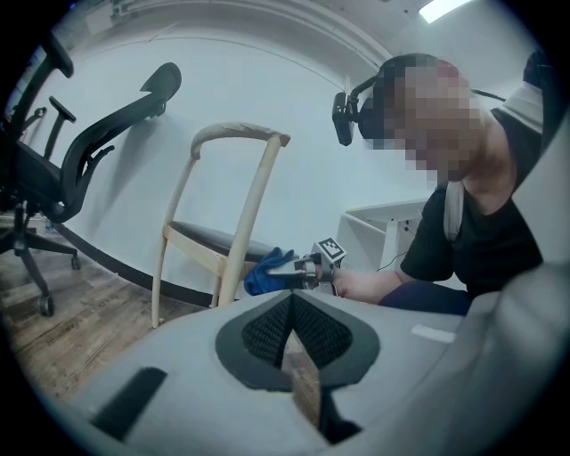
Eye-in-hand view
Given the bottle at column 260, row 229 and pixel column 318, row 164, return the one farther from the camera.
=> not in view
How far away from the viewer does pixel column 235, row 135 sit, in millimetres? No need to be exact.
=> 247
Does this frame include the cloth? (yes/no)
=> yes
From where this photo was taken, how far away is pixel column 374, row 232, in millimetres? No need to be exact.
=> 1052
